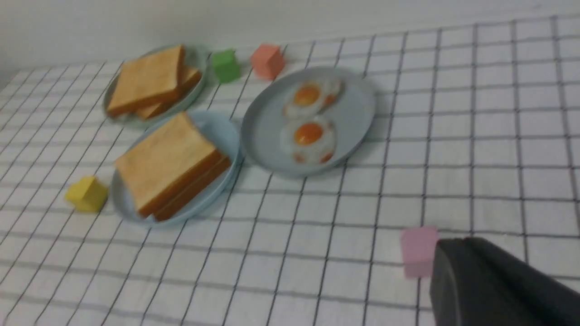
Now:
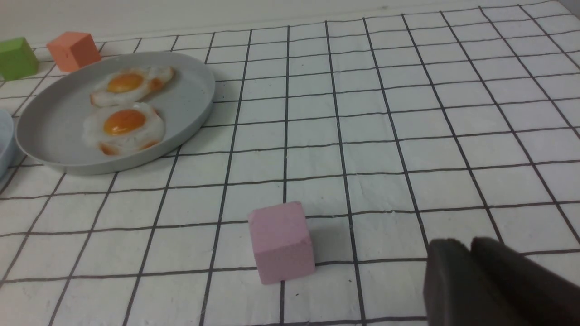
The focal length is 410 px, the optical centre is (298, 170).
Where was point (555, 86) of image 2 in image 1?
out of view
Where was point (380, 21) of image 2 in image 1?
[528, 27]
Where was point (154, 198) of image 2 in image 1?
[331, 202]
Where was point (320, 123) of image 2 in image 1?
[456, 144]
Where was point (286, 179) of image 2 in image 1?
[425, 196]
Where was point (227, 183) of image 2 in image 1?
[381, 194]
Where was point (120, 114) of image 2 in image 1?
[305, 127]
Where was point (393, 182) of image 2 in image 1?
[510, 208]
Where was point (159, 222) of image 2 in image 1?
[336, 221]
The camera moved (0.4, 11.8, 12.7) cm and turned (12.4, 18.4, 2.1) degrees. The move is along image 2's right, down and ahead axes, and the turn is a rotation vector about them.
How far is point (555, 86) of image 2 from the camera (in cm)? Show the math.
Same point in image 1: out of view, so can't triangulate
Estimated depth ≈ 39.3 cm
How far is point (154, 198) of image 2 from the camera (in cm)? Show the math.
Same point in image 1: (331, 202)
Lens distortion: small
Without the rotation = (331, 202) rotated by (-12.4, -18.4, -2.1) degrees = (198, 298)
Shift in y = 298 - 198 = 100 px
Pixels from centre = 298 - 170 = 128 px
Depth = (focal length · move down - pixels from centre · move ahead) / shift = (410 · 11.8 - 128 · 12.7) / 100 = (4838 - 1625.6) / 100 = 3212.4 / 100 = 32.1 cm
